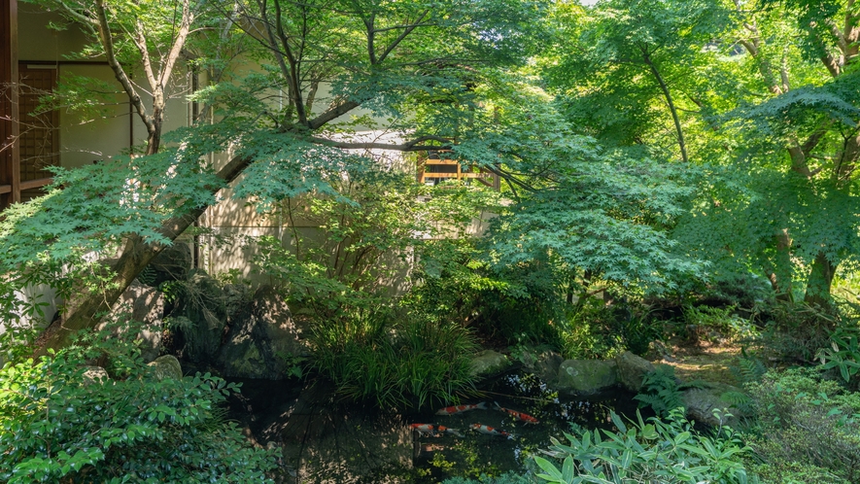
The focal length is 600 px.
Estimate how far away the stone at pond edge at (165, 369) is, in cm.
662.9
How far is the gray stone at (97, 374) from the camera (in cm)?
525.8
